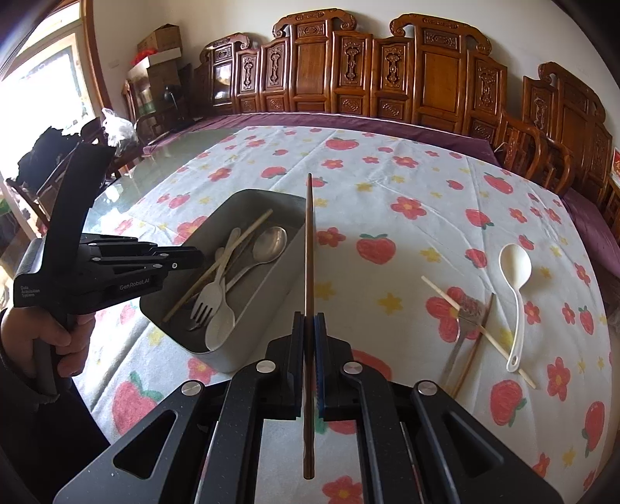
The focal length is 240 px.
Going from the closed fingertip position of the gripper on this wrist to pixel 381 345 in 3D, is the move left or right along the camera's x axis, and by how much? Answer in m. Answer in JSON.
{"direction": "right", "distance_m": 0.067}

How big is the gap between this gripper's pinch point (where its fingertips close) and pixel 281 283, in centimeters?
10.9

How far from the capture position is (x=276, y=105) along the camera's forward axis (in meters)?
1.234

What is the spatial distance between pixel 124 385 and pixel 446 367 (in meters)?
0.341

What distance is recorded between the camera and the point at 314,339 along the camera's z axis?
0.106m

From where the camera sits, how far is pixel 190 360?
0.209 metres

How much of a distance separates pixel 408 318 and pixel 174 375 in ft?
0.807

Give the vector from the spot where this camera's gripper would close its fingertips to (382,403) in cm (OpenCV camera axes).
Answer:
(2.1, 0.6, -6.9)

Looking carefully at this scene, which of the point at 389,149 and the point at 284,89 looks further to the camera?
the point at 284,89

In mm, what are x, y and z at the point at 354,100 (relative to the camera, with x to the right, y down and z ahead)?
(240, -845, 1035)

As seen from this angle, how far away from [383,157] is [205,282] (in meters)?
0.420

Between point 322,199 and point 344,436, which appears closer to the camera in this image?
point 344,436

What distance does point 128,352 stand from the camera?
21.2 centimetres

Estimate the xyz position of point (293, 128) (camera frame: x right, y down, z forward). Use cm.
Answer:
(-4.6, -39.6, 63.2)

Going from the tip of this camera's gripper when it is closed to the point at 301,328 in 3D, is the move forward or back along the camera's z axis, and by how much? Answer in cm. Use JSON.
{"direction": "back", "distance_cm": 2.3}

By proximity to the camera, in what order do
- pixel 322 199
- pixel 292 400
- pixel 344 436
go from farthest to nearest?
pixel 322 199, pixel 344 436, pixel 292 400

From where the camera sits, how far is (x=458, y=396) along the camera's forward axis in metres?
0.160

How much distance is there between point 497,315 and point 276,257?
0.891 feet

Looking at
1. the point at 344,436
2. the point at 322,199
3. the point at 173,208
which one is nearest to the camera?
the point at 344,436

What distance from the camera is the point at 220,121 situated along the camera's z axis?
128.3 cm

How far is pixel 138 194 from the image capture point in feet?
1.600

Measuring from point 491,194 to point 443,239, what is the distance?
21.9 cm

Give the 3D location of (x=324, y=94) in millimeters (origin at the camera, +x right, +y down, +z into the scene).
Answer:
(87, -918, 1081)

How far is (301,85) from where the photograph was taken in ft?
3.603

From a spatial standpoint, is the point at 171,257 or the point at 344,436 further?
the point at 171,257

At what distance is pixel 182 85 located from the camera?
136.3 cm

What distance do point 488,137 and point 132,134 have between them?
2273mm
